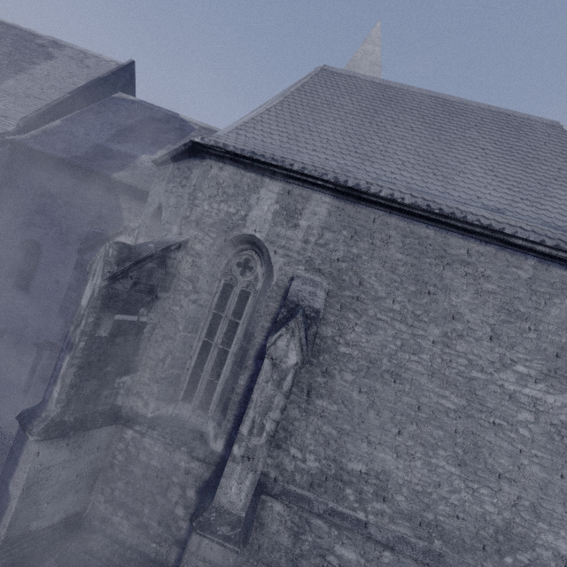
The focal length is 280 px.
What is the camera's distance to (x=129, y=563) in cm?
495

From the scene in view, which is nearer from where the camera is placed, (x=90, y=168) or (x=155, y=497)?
(x=155, y=497)

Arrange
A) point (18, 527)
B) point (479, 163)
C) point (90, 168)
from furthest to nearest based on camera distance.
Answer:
point (90, 168) → point (479, 163) → point (18, 527)

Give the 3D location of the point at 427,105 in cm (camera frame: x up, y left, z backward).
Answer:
(470, -381, -751)

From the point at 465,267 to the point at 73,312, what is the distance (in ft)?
28.5

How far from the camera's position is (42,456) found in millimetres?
4340

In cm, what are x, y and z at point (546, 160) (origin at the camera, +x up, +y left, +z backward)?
(276, -591, -638)

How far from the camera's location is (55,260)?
10219 mm

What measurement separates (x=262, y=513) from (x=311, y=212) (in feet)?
17.3

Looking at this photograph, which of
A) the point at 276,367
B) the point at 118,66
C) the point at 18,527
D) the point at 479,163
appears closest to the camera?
the point at 276,367

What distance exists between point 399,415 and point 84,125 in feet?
48.5

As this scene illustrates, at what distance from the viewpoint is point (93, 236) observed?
23.4ft

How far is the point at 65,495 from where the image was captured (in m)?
4.85

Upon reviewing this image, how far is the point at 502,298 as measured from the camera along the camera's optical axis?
15.3 ft

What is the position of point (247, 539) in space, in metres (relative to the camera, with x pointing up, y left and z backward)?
(-3.44, 0.48, -3.81)

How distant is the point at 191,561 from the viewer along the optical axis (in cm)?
376

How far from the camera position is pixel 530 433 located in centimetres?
448

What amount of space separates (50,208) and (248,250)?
9222 mm

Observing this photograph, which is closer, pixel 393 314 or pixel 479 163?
pixel 393 314

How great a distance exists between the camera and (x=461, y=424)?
4625mm

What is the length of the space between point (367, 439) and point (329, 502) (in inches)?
48.8

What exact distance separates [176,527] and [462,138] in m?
9.98

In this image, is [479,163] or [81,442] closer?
[81,442]
